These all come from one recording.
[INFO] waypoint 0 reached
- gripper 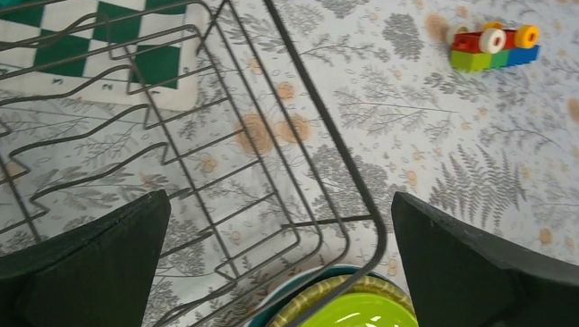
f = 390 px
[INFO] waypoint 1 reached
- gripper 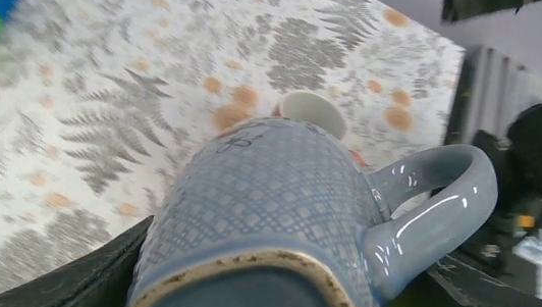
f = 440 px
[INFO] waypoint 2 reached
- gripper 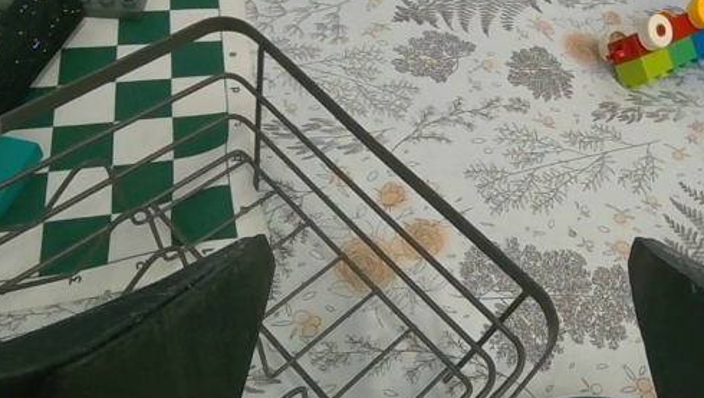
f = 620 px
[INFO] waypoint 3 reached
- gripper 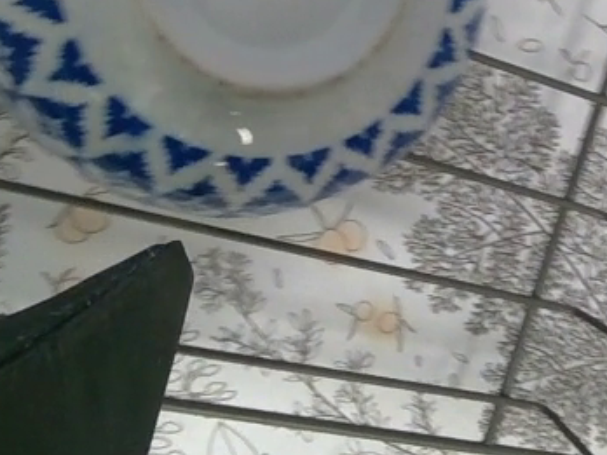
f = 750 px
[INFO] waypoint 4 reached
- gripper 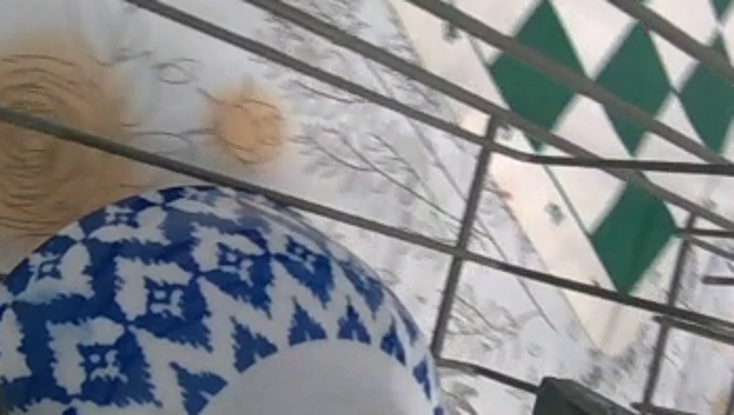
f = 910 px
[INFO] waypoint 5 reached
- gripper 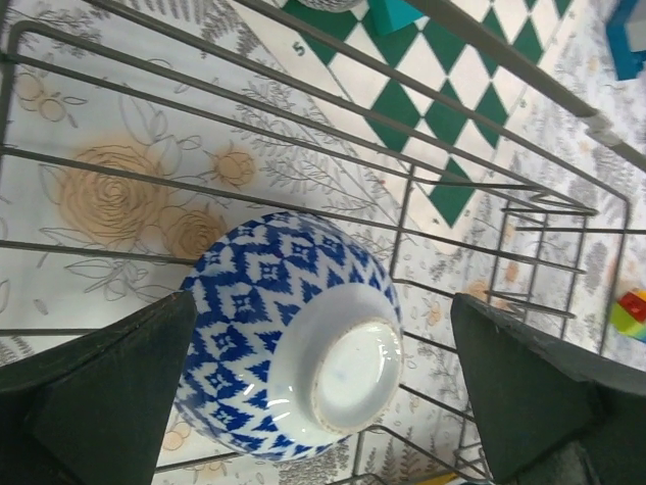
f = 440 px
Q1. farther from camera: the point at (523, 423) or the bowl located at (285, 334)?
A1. The bowl located at (285, 334)

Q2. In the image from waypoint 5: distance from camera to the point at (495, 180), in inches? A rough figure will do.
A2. 14 in

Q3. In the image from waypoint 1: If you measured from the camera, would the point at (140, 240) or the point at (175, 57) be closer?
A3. The point at (140, 240)

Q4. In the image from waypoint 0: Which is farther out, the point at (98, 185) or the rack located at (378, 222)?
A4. The point at (98, 185)

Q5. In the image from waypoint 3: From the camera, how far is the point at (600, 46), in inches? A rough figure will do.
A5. 9 in

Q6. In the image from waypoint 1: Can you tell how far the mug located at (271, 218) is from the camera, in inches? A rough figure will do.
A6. 3 in

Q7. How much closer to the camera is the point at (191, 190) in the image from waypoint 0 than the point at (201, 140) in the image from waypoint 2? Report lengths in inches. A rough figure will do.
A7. 5 in

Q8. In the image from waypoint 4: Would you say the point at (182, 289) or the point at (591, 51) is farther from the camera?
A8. The point at (591, 51)

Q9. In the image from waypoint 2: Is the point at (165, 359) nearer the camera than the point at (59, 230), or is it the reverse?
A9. The point at (165, 359)

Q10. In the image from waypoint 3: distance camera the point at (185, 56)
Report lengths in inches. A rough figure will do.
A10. 5 in

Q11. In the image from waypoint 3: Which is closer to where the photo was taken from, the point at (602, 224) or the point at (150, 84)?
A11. The point at (150, 84)

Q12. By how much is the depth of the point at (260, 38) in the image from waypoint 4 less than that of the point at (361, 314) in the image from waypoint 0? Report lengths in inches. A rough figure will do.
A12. 3 in

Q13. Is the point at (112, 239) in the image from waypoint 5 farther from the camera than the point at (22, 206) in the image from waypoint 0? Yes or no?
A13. No

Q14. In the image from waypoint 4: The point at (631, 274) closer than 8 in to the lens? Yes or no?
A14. No

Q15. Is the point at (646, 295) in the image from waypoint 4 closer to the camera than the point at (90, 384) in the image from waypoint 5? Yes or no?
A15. No

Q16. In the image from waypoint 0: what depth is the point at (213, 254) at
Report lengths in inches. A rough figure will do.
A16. 13 in

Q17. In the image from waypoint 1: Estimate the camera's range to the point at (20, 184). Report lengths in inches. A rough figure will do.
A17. 15 in

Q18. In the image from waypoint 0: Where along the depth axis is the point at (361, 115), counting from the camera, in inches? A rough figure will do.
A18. 16 in

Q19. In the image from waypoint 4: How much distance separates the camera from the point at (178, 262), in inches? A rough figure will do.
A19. 6 in

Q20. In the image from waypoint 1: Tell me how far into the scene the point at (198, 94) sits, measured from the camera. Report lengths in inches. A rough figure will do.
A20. 19 in

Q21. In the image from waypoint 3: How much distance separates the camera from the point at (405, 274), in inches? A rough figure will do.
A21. 9 in

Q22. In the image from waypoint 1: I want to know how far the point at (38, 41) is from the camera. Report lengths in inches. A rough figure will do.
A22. 18 in

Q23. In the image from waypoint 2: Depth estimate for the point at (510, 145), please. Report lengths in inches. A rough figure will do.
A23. 18 in

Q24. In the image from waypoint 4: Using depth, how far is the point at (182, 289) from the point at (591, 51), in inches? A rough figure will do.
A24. 8 in

